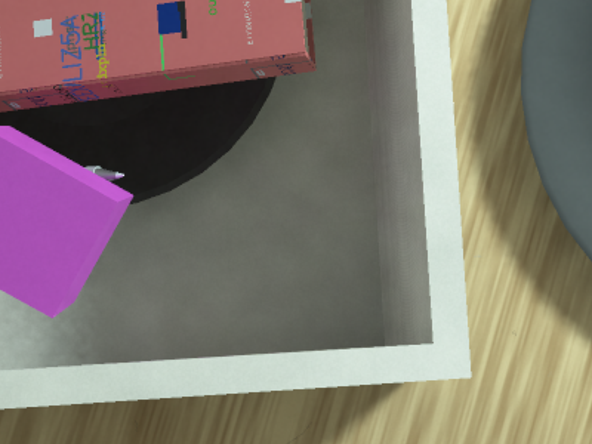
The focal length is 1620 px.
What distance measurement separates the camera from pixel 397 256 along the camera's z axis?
1.951ft

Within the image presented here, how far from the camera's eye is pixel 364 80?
0.649m

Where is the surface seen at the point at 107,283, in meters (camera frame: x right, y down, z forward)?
(-0.073, 0.024, 0.634)

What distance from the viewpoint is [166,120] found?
633 millimetres

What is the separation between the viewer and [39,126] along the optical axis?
0.631m

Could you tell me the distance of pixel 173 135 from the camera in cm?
62.8

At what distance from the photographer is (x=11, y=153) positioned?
53.0 cm

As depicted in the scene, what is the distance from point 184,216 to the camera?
639mm

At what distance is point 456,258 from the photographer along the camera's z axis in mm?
527

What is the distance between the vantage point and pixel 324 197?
644 mm

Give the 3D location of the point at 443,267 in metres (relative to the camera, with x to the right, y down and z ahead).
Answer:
(0.048, 0.015, 0.527)
